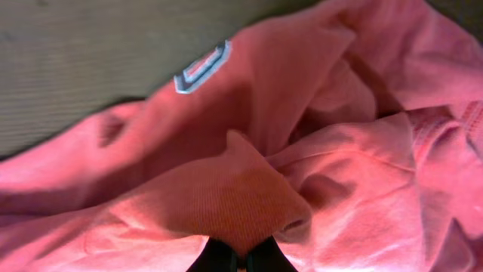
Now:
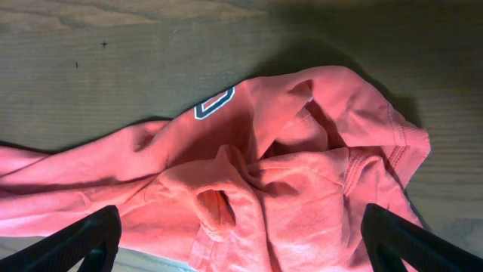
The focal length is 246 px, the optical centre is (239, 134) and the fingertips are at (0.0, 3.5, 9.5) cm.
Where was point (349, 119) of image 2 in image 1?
[407, 68]
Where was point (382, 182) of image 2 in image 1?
[461, 158]
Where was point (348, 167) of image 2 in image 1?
[412, 142]
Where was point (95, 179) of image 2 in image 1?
[59, 189]
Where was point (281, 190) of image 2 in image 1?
[325, 190]
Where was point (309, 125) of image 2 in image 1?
[348, 84]
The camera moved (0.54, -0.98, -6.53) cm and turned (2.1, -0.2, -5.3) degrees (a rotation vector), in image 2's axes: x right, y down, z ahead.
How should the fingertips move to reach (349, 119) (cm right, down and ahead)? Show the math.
Same point in image 1: (407, 68)
Lens distortion: small
Without the rotation = (407, 68) rotated by (-2.1, 0.2, 5.3) degrees = (412, 93)
Shift in x = 412 − 349 = 63 px
Pixels from centre = 412 − 239 = 173 px
Depth = (focal length × move right − pixels from centre × move ahead) / shift = (246 × 0.54 − 173 × (-6.53)) / 63 = (132.84 − (-1129.69)) / 63 = 1262.53 / 63 = 20.0 cm
Right of the camera ≈ 9.1 cm
Down from the camera ≈ -1.3 cm
Offset = (right, down, depth) − fingertips = (9.1, -1.3, 20.0) − (0.0, 3.5, 9.5) = (9.1, -4.8, 10.5) cm
Between the fingers? no
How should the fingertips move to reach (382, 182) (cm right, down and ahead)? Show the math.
Same point in image 1: (461, 158)
Lens distortion: small
Without the rotation = (461, 158) rotated by (-2.1, 0.2, 5.3) degrees = (460, 188)
Shift in x = 460 − 382 = 78 px
Pixels from centre = 460 − 239 = 221 px
Depth = (focal length × move right − pixels from centre × move ahead) / shift = (246 × 0.54 − 221 × (-6.53)) / 78 = (132.84 − (-1443.13)) / 78 = 1575.97 / 78 = 20.2 cm
Right of the camera = (x − centre x) × depth / focal length = (382 − 239) × 20.2 / 246 = 11.7 cm
Down from the camera = (y − centre y) × depth / focal length = (182 − 134) × 20.2 / 246 = 3.9 cm
Offset = (right, down, depth) − fingertips = (11.7, 3.9, 20.2) − (0.0, 3.5, 9.5) = (11.7, 0.4, 10.7) cm
Between the fingers? no
